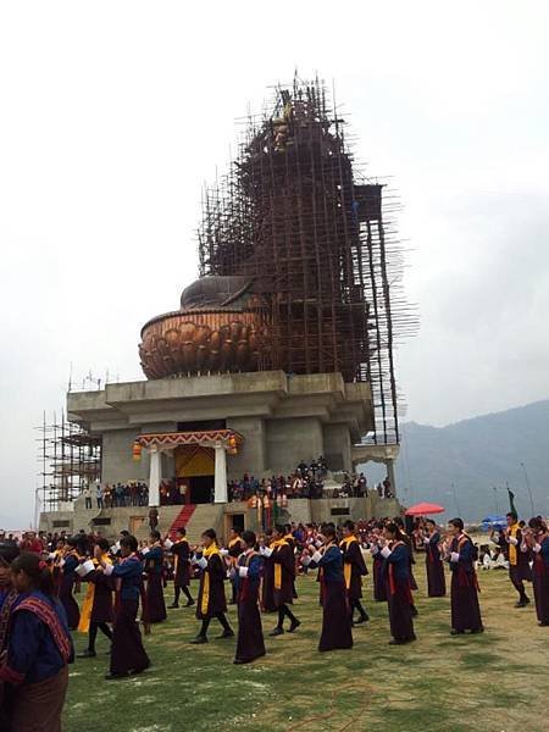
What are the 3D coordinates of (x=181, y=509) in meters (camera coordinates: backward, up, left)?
(-22.84, -4.68, 3.05)

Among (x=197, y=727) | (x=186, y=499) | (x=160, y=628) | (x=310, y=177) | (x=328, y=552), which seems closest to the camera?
(x=197, y=727)

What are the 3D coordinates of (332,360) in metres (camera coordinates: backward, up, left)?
(-29.86, 0.23, -2.47)

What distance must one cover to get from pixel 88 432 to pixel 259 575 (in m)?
26.3

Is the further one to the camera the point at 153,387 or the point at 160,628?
the point at 153,387

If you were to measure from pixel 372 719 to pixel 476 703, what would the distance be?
2.81ft

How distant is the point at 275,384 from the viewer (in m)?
25.4

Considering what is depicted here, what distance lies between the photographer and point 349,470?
28.7 metres

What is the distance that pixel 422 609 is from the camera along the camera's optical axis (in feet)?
36.0

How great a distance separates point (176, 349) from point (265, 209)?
9.53 meters

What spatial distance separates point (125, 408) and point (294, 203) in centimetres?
1294

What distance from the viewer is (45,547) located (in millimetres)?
13883

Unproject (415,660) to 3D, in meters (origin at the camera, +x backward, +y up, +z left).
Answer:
(-7.03, -2.96, -1.42)

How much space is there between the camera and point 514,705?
208 inches

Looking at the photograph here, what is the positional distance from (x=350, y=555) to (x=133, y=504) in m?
16.9

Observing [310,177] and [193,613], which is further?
[310,177]

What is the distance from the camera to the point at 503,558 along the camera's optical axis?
1738 cm

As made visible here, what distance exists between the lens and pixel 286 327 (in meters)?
30.1

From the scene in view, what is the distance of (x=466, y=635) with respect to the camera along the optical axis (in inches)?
328

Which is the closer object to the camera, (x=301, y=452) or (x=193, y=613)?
(x=193, y=613)

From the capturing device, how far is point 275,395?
85.0 ft

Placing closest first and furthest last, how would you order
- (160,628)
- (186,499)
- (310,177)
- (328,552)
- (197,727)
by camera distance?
1. (197,727)
2. (328,552)
3. (160,628)
4. (186,499)
5. (310,177)

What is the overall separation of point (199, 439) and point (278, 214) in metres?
12.8
